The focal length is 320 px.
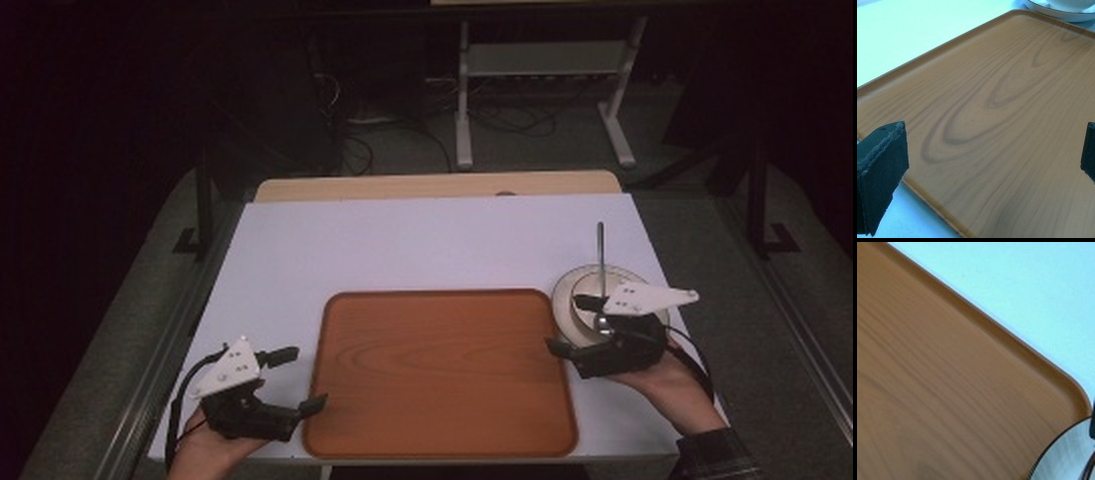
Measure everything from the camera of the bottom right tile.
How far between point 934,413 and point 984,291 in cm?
14.3

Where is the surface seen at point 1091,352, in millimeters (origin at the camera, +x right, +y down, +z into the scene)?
(90, -7, 270)

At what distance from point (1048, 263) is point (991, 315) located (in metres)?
0.11

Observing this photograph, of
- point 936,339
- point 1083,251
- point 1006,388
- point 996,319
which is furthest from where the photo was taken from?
point 1083,251

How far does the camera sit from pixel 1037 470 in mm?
170

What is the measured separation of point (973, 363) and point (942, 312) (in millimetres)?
63

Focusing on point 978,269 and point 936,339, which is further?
point 978,269

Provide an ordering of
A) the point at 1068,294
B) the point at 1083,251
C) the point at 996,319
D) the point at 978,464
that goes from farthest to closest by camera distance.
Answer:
the point at 1083,251 > the point at 1068,294 > the point at 996,319 > the point at 978,464

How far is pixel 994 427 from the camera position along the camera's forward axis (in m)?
0.21

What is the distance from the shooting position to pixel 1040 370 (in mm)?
245

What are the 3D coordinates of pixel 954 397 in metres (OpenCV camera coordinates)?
(-0.015, 0.025, 0.225)

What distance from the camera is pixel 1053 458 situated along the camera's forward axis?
178 mm

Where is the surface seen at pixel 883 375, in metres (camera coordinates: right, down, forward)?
(-0.068, 0.010, 0.231)

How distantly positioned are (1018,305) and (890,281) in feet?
0.41

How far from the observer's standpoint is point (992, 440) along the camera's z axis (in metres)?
0.21

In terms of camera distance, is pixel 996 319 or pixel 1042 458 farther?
pixel 996 319

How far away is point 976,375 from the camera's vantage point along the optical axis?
240 mm

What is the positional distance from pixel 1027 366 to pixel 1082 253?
189 millimetres

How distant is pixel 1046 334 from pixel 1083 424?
0.341 ft

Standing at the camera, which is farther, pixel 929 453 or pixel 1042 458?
pixel 929 453

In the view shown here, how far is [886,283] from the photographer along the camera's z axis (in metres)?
0.30

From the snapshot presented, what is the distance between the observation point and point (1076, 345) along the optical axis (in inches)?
10.79

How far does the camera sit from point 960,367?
242 millimetres
